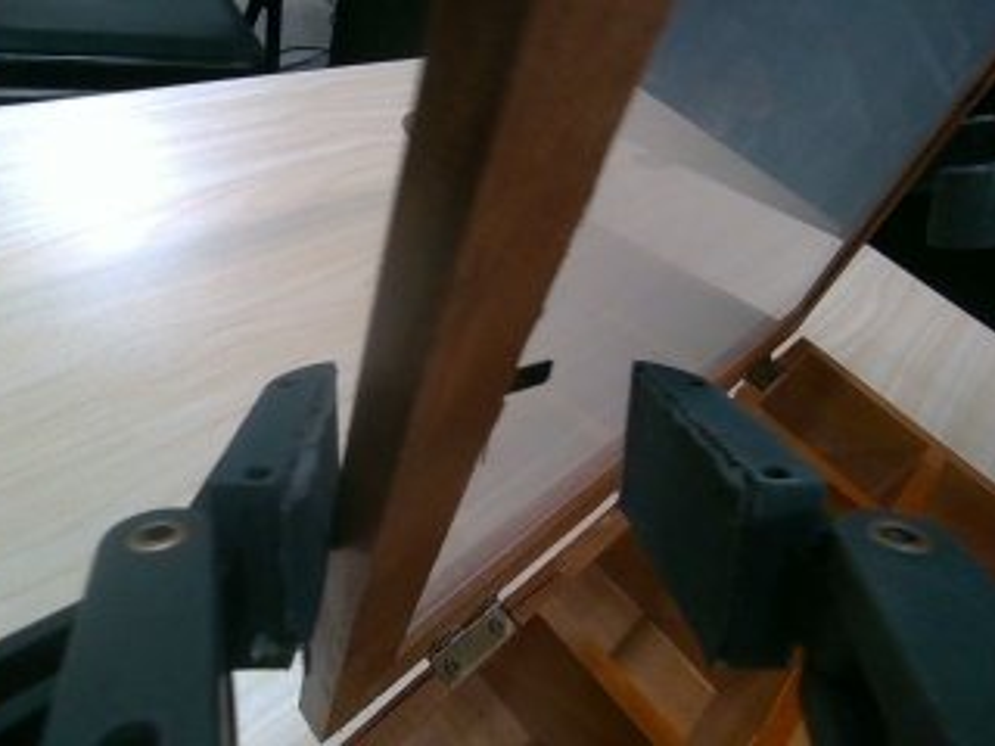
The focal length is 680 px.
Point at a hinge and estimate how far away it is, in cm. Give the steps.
Pixel: (464, 648)
Endpoints: (436, 673), (505, 615)
Apparent span = sqrt((505 - 436)**2 + (673 - 615)**2) = 90 px
Actual span ~ 2.3 cm
Depth = focal length * actual span / apparent span = 680 * 2.3 / 90 = 17.4 cm
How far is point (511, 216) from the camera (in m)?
0.050
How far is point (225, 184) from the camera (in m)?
0.335
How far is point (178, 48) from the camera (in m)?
0.891
